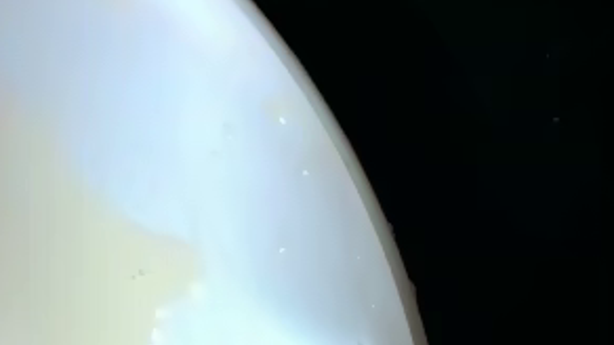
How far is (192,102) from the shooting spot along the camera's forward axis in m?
0.110

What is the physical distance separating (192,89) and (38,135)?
0.032m

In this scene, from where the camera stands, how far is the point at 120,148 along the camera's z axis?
117 mm

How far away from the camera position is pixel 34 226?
0.127 metres

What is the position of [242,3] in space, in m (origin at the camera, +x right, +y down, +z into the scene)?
(-0.009, -0.024, 0.104)

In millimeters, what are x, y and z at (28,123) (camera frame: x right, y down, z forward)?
(-46, -8, 125)

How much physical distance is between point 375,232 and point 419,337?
1.6cm

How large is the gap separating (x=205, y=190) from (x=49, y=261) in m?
0.035

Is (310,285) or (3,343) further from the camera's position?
(3,343)

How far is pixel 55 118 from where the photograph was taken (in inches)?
4.80

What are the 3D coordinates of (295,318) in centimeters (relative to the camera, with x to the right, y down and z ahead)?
(-0.2, 2.3, 10.5)

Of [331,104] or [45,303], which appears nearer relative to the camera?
[331,104]

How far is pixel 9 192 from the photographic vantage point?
128 millimetres

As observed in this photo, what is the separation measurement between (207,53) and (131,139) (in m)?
0.020

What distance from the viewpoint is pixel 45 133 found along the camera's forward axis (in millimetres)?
123

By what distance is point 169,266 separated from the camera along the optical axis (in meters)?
0.115

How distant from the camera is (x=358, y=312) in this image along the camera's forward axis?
0.100m

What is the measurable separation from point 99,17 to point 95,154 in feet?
0.070

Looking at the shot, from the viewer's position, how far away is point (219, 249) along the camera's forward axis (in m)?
0.110

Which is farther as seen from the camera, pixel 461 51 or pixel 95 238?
pixel 95 238

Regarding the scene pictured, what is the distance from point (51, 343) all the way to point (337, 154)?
0.066 m
